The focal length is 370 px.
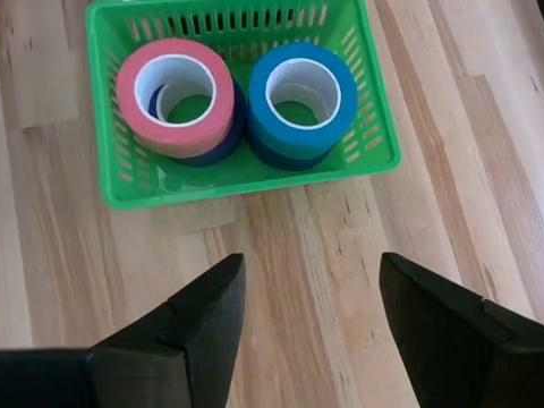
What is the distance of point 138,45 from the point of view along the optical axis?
21.8cm

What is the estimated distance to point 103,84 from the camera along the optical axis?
0.185 metres

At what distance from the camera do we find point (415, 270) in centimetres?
9.0

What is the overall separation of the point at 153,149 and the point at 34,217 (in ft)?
0.297

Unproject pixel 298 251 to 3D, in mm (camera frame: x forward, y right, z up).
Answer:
(234, 17, -30)

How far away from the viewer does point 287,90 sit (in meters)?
0.228

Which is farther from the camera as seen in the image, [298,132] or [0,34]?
[0,34]

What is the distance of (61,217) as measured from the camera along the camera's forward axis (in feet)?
0.734

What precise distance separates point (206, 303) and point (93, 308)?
0.567 ft

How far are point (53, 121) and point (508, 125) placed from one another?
0.316 metres

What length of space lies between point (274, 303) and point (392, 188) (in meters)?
0.110

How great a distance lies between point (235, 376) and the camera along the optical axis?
0.216 meters

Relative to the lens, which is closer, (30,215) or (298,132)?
(298,132)

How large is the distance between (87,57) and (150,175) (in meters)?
0.095

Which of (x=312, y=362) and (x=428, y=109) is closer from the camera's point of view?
(x=312, y=362)

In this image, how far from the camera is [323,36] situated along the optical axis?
0.239 metres

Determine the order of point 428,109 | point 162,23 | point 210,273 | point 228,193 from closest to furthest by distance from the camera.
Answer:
point 210,273
point 228,193
point 162,23
point 428,109

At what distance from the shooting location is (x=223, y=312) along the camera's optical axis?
3.17 inches

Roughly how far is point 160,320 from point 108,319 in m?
0.172

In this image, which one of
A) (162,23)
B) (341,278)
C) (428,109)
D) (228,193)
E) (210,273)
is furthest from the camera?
(428,109)

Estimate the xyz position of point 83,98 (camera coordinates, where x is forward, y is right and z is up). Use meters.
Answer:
(0.239, -0.122, 0.068)

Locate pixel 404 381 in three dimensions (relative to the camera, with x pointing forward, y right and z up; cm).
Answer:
(22.4, 8.2, -11.1)

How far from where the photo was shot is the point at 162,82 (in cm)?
21.0
